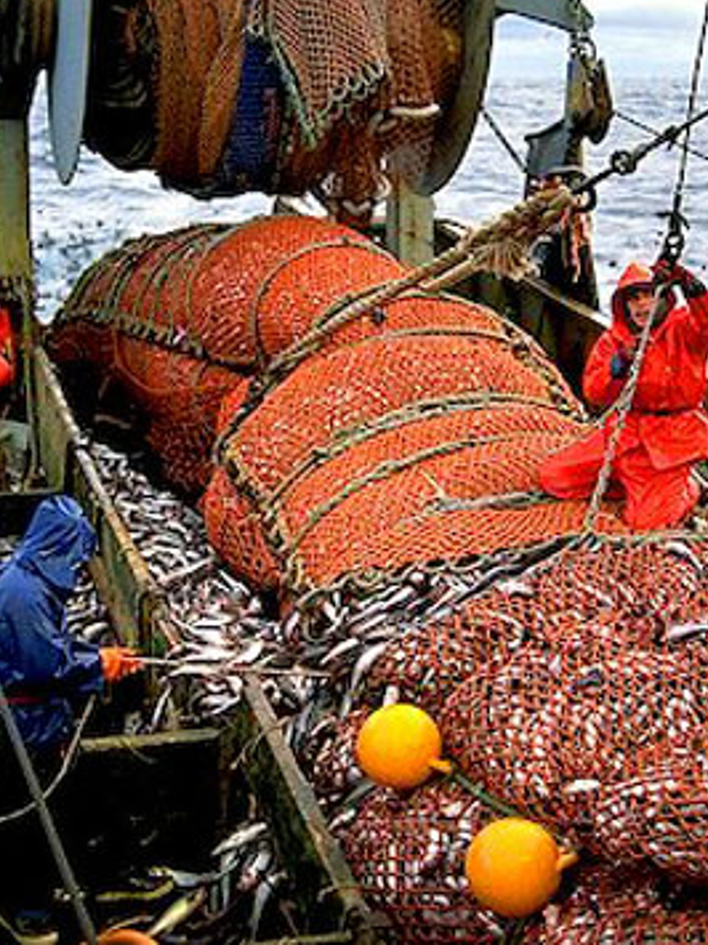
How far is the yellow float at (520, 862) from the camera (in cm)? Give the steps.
Opposite edges: (540, 823), (487, 909)
Real span ~ 28.7 cm
Apparent span = sqrt((540 - 487)**2 + (909 - 823)**2) = 101 px
Focal length ~ 1380 px
Depth = focal length * real span / apparent span = 1380 * 28.7 / 101 = 392.1 cm
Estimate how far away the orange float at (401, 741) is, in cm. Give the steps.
Opposite edges: (354, 746), (442, 746)
Real span ~ 29.2 cm
Apparent span = 442 - 354 = 88 px
Depth = focal length * real span / apparent span = 1380 * 29.2 / 88 = 457.9 cm
